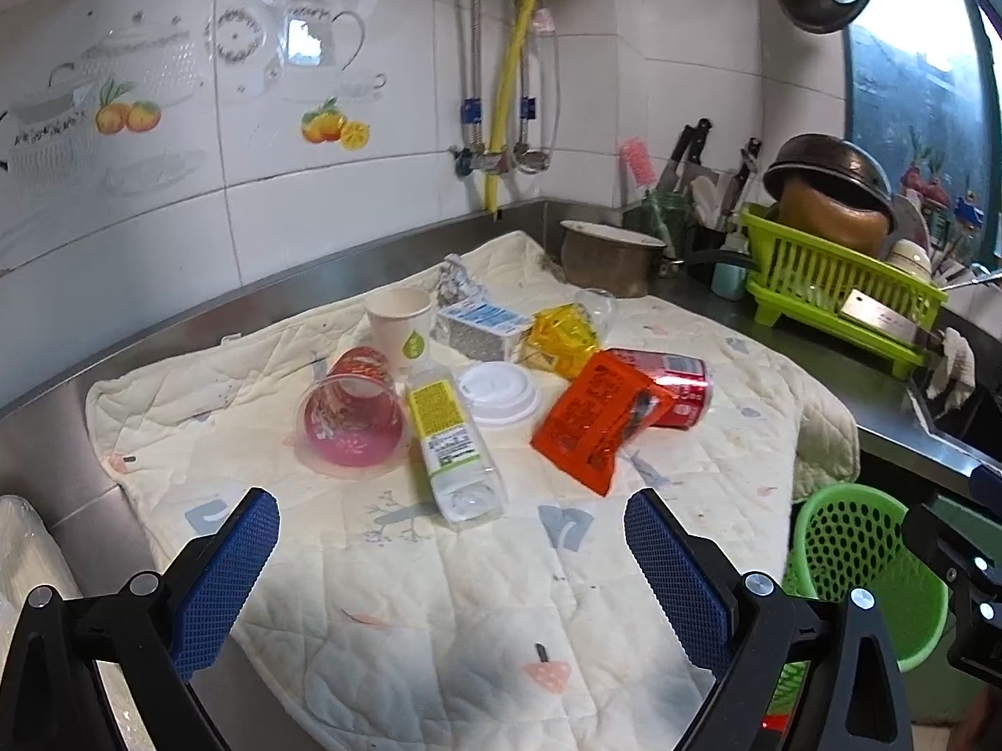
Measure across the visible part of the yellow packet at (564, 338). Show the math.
Real span ≈ 7.4 cm
Edges: (553, 371), (577, 305)
Span in pixels = sqrt((577 - 553)^2 + (371 - 305)^2) = 70 px
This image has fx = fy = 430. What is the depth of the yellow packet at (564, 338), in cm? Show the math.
Distance = focal length * real span / span in pixels = 430 * 7.4 / 70 = 45.5 cm
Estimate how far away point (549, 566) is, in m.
0.257
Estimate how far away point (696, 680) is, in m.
0.170
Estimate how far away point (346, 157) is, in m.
0.455
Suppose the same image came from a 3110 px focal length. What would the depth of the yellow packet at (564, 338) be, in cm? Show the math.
Distance = focal length * real span / span in pixels = 3110 * 7.4 / 70 = 328.8 cm
